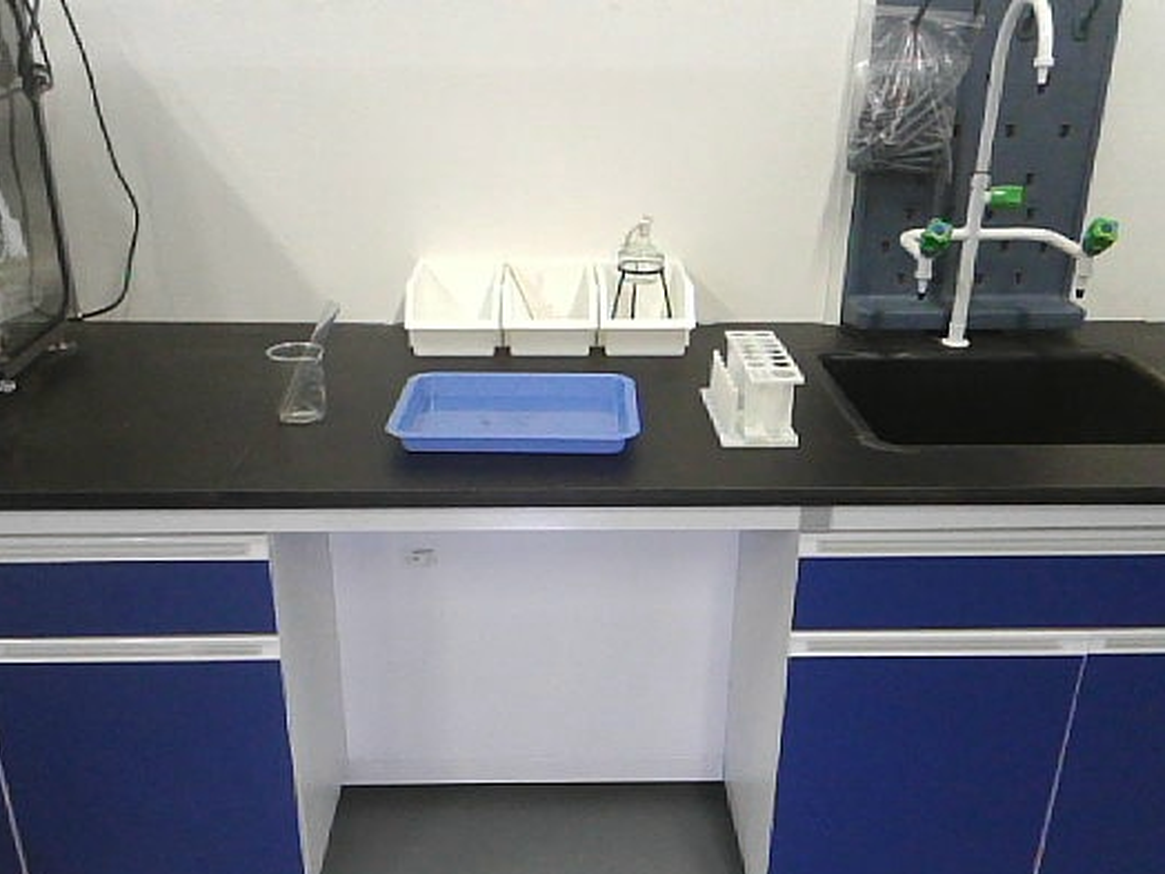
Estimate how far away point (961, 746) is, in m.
1.52
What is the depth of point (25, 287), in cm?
193.3
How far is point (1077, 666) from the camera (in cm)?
146.1
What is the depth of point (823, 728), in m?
1.50
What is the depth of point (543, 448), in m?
1.41
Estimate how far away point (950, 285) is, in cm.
185.8
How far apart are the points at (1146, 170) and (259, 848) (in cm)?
180.8
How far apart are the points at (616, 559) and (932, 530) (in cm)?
54.0
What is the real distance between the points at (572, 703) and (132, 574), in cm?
78.9
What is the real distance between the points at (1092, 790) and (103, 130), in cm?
188.0
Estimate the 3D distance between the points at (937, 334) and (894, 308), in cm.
9.0
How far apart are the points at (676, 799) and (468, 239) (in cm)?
106.5
